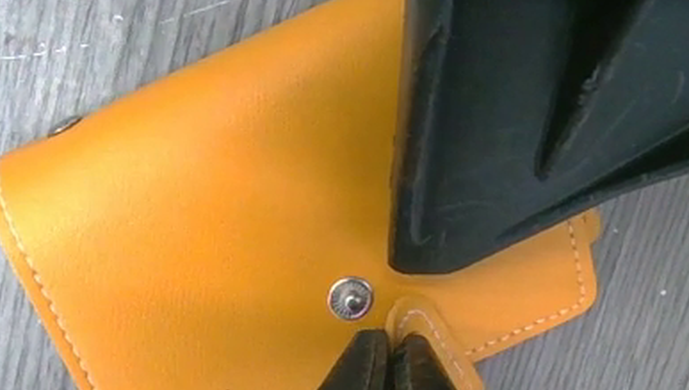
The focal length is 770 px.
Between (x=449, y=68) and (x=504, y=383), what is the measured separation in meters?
0.100

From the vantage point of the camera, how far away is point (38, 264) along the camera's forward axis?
0.135 m

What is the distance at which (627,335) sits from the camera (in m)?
0.179

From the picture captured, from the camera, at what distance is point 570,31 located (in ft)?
0.311

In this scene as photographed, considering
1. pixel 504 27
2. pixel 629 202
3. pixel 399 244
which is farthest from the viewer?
pixel 629 202

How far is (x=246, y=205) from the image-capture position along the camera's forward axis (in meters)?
0.140

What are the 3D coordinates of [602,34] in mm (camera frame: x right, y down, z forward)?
(31, -19, 91)

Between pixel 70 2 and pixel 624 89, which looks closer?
pixel 624 89

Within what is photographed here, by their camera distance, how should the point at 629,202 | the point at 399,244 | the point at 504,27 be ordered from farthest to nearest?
the point at 629,202
the point at 399,244
the point at 504,27

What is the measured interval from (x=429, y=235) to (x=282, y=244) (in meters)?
0.028

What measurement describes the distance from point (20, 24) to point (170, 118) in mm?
36

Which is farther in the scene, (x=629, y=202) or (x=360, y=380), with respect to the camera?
(x=629, y=202)

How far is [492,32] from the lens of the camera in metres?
0.095

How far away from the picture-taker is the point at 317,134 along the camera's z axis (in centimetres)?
14.0

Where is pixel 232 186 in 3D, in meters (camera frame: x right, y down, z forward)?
(-0.019, -0.001, 0.139)

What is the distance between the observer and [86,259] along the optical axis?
13.6 centimetres

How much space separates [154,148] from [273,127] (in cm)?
2.1

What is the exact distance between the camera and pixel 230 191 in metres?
0.139

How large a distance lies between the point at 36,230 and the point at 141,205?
0.058 feet

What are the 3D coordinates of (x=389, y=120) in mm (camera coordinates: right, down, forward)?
(8, -13, 142)

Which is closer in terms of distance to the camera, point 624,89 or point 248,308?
point 624,89

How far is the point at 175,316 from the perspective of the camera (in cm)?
14.0
